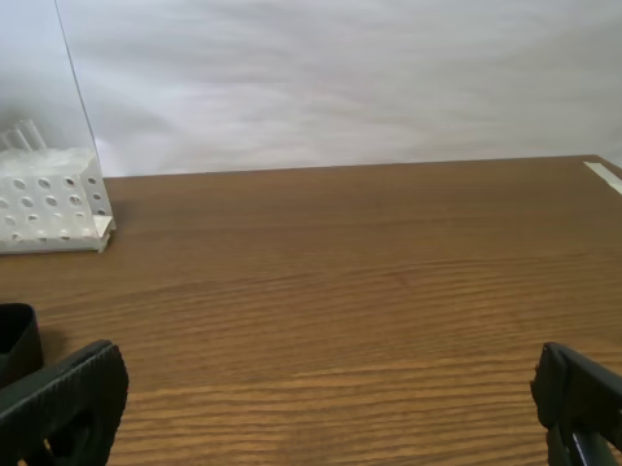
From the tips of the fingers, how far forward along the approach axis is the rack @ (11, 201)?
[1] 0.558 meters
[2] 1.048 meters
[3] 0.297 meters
3

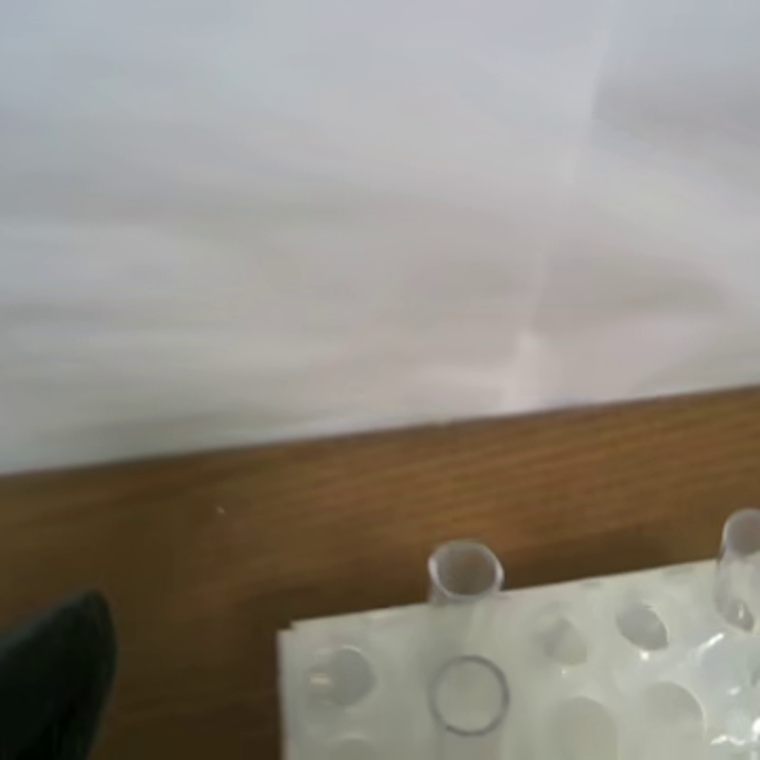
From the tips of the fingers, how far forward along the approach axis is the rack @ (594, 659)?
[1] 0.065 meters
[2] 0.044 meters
1

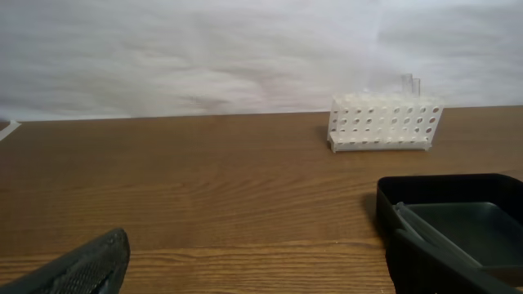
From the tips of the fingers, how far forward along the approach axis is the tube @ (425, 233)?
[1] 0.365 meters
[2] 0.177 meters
2

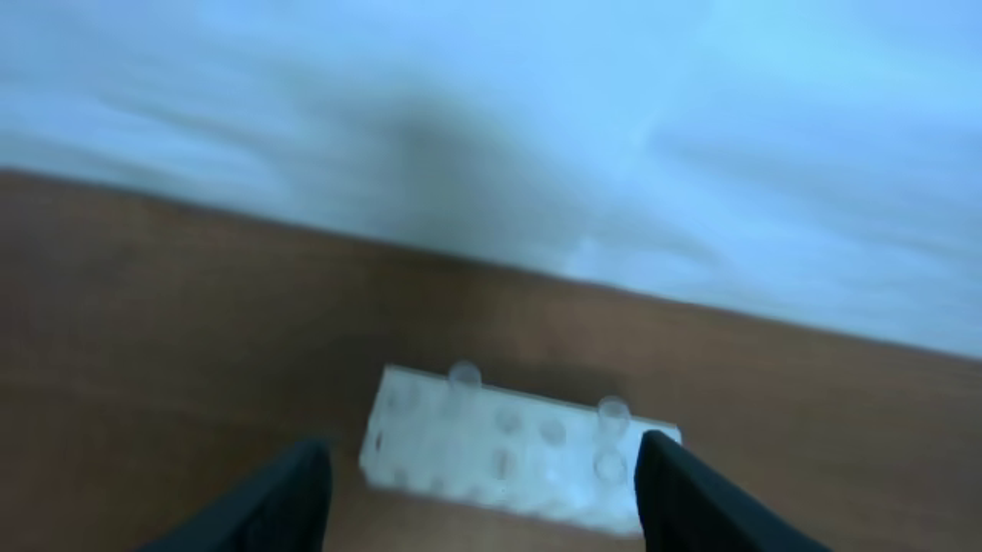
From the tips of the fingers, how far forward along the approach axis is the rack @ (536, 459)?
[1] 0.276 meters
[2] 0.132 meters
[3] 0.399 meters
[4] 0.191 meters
2

